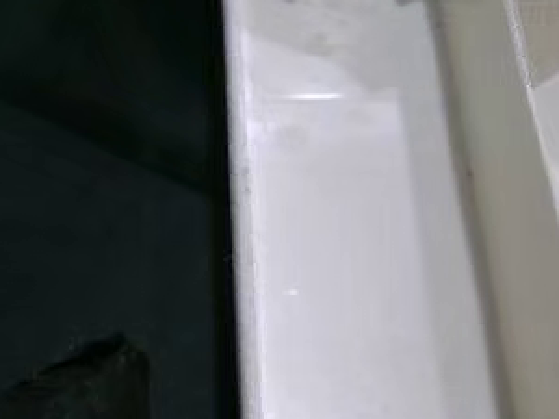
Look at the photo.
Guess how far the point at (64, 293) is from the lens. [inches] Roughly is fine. 7 inches.
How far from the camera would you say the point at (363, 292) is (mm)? 171 millimetres.
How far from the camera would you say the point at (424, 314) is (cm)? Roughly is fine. 17 centimetres.
